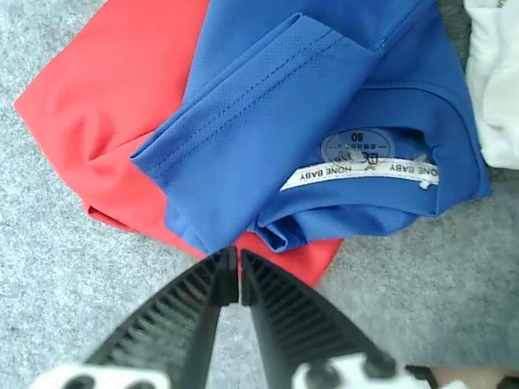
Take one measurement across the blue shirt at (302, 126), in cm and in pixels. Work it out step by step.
Physical size ≈ 15.2 cm
Opposite edges: (160, 126), (474, 126)
Size in the image = 474 - 160 = 314 px
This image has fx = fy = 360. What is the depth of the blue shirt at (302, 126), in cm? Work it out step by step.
Depth = focal length * physical size / size in the image = 360 * 15.2 / 314 = 17.4 cm
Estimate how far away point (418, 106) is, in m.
0.18
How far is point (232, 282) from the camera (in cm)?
12.2
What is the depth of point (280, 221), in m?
0.20
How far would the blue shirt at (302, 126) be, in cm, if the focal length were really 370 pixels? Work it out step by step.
Depth = focal length * physical size / size in the image = 370 * 15.2 / 314 = 17.9 cm
